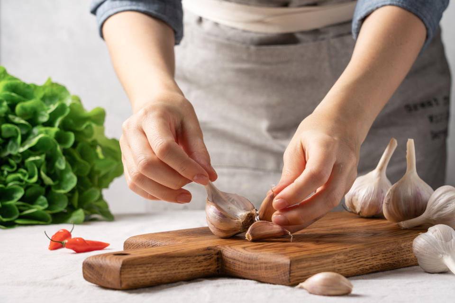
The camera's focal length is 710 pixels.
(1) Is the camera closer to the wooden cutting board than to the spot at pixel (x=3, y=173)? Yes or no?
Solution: yes
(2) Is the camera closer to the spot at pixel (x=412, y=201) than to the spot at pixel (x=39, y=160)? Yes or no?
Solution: yes
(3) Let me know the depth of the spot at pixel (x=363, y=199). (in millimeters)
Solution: The spot at pixel (x=363, y=199) sits about 871 millimeters away.
